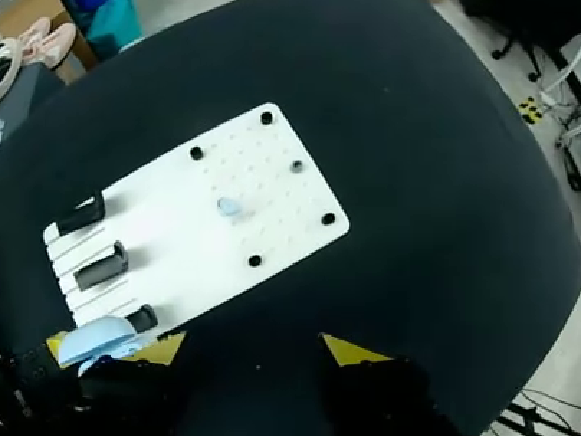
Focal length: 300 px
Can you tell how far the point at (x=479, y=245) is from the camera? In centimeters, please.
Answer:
32.4 centimeters
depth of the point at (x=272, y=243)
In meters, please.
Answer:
0.285 meters
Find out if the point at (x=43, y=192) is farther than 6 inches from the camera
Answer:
yes
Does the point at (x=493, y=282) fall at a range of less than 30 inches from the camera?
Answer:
yes
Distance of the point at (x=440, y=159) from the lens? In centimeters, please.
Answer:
33.5 centimeters
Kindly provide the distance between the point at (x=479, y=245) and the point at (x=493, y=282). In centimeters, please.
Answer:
5.5 centimeters
